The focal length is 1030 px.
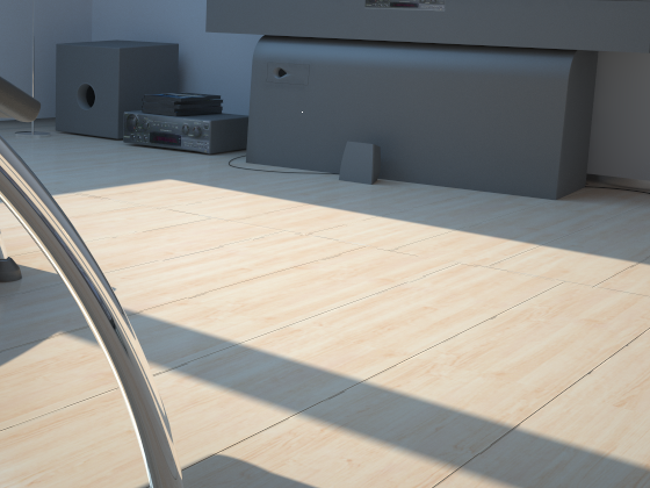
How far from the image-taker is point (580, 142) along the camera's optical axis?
365 centimetres

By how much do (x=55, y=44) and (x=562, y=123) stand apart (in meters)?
2.64

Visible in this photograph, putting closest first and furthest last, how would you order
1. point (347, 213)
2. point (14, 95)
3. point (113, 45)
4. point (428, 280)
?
point (14, 95)
point (428, 280)
point (347, 213)
point (113, 45)

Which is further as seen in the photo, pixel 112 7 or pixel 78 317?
pixel 112 7

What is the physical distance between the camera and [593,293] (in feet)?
7.25

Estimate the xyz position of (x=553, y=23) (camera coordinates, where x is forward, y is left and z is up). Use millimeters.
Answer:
(3412, -750, 725)

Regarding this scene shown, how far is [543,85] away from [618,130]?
508 mm

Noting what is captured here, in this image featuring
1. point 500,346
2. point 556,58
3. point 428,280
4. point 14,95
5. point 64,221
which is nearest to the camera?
point 64,221

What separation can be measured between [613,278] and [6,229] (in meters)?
1.45

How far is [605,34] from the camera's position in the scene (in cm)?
334

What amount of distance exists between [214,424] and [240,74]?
345 cm

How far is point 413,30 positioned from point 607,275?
154 centimetres

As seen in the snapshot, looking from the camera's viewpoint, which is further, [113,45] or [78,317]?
[113,45]

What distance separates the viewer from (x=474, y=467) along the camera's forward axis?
1.29m

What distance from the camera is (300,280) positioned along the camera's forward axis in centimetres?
217

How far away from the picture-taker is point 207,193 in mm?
3219

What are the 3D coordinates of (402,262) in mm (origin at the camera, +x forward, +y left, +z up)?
(2403, -178, -41)

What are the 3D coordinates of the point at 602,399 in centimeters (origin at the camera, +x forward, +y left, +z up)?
(156, -41, -23)

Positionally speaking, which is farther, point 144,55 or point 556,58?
point 144,55

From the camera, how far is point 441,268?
2356 millimetres

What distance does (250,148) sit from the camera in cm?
398

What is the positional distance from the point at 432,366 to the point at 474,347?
0.14 metres

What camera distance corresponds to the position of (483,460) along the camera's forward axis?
4.30ft
